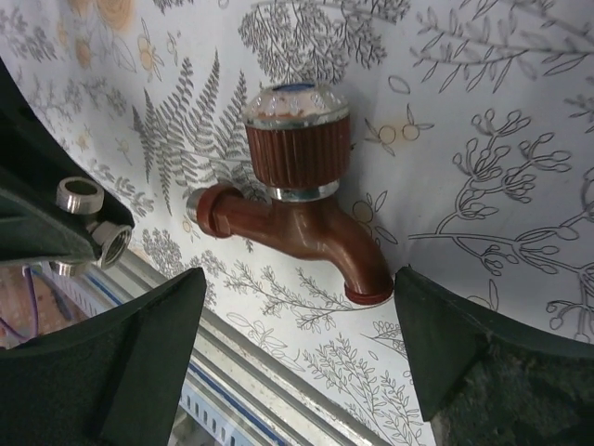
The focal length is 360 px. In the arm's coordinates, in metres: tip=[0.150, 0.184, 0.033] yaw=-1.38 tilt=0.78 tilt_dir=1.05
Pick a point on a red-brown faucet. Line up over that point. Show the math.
Red-brown faucet: pixel (295, 121)
Where the gripper would land: (306, 267)
Gap right in the image ≈ 0.008 m (measured in the arm's xy plane; from this camera angle, the point appears left of the landing spot)
Gap up in the image ≈ 0.062 m
Image right, in the arm's axes = (cos(yaw), sin(yaw)) = (cos(-1.38), sin(-1.38)) = (0.190, -0.982)
Image up, in the arm's axes = (-sin(yaw), cos(yaw)) = (0.982, 0.190)
Move = gap right * image right + gap up * image up = 0.008 * (0.190, -0.982) + 0.062 * (0.982, 0.190) = (0.062, 0.004) m
New position = tip + move = (0.150, 0.184) + (0.062, 0.004) = (0.212, 0.188) m
Distance to move = sqrt(0.062^2 + 0.004^2) = 0.062 m
Lined up before the move (within 0.02 m)? 0.062 >= 0.02, so no
